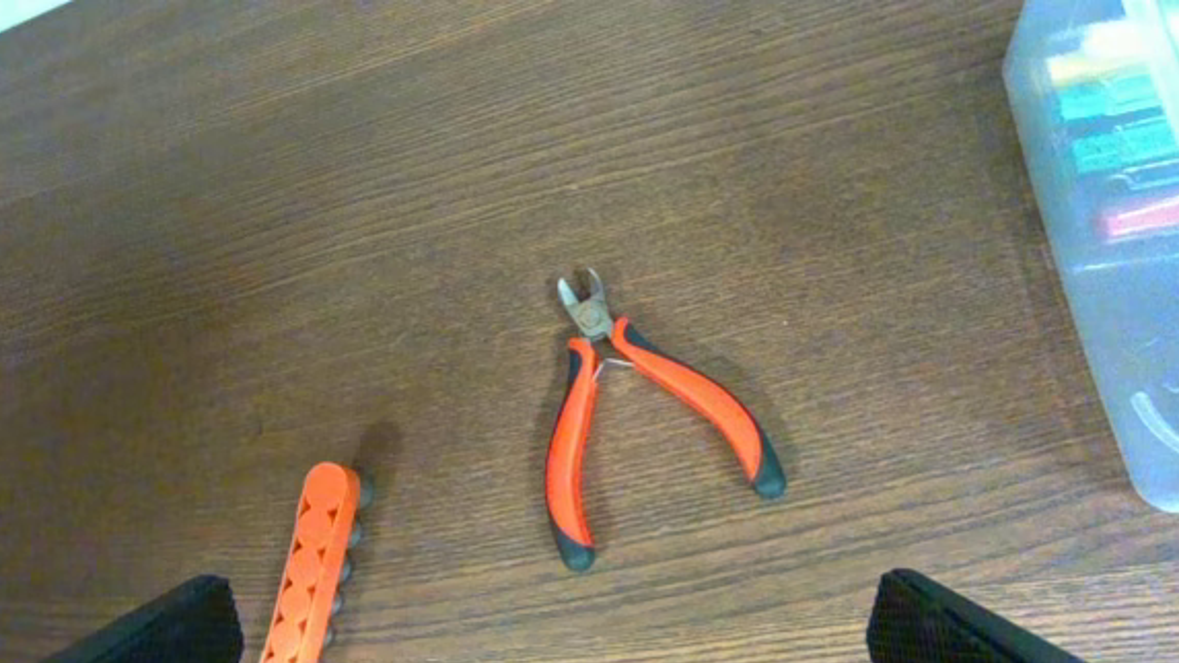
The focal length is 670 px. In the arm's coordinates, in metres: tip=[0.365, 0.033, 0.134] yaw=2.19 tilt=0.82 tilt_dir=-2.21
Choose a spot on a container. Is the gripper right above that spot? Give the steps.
Container: at (1145, 198)
Going straight down, the gripper lands at: (689, 596)
Error right in the picture ~ 0.117 m
Error up in the picture ~ 0.087 m
Picture right, in the arm's axes = (cos(yaw), sin(yaw)) = (cos(2.19), sin(2.19)) = (-0.580, 0.814)
Picture up, in the arm's axes = (-sin(yaw), cos(yaw)) = (-0.814, -0.580)
Move = error right * picture right + error up * picture up = 0.117 * (-0.580, 0.814) + 0.087 * (-0.814, -0.580) = (-0.139, 0.045) m
New position = tip + move = (0.365, 0.033) + (-0.139, 0.045) = (0.226, 0.078) m
Length of the move = sqrt((-0.139)**2 + 0.045**2) = 0.146 m
Lined up (within 0.02 m)? 0.146 >= 0.02, so no
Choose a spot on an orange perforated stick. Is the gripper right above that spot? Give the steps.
Orange perforated stick: at (332, 491)
Going straight down, the gripper lands at: (689, 596)
Error right in the picture ~ -0.128 m
Error up in the picture ~ 0.037 m
Picture right, in the arm's axes = (cos(yaw), sin(yaw)) = (cos(2.19), sin(2.19)) = (-0.580, 0.814)
Picture up, in the arm's axes = (-sin(yaw), cos(yaw)) = (-0.814, -0.580)
Move = error right * picture right + error up * picture up = -0.128 * (-0.580, 0.814) + 0.037 * (-0.814, -0.580) = (0.044, -0.126) m
New position = tip + move = (0.365, 0.033) + (0.044, -0.126) = (0.409, -0.093) m
Length of the move = sqrt(0.044**2 + (-0.126)**2) = 0.133 m
Lined up (within 0.02 m)? 0.133 >= 0.02, so no
